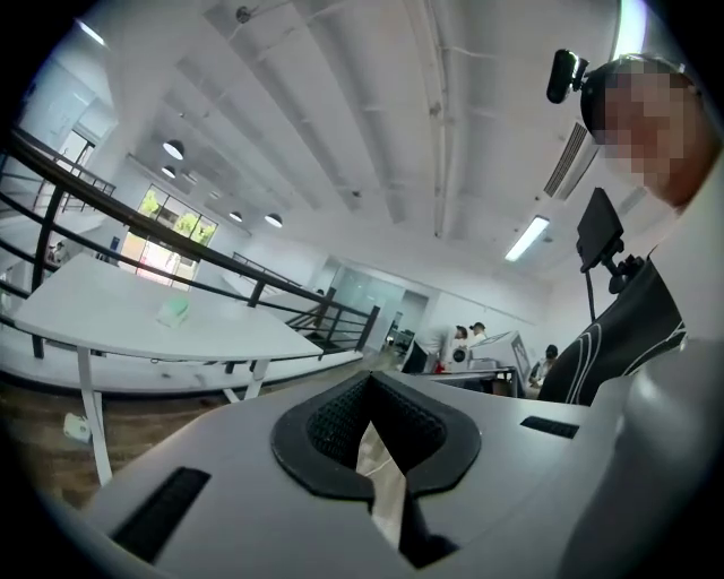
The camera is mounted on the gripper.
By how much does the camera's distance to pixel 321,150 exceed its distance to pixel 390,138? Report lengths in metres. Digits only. 1.06
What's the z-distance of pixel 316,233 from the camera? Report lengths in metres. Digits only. 6.59
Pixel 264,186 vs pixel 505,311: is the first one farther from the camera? Yes.
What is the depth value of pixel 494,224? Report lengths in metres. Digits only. 3.37
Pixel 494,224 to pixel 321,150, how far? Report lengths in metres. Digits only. 4.78
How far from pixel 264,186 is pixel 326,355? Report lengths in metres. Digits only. 6.80
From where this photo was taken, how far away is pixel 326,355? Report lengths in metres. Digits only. 3.43
